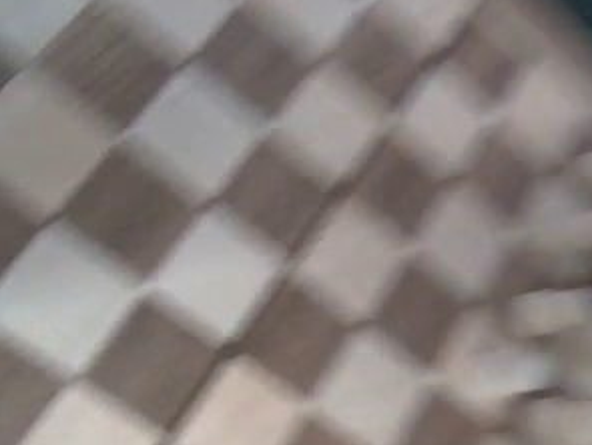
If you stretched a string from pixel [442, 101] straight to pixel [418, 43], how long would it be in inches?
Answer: ~0.8 inches
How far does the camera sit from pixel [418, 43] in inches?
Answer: ~10.7 inches
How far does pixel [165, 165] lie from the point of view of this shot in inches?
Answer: ~9.2 inches
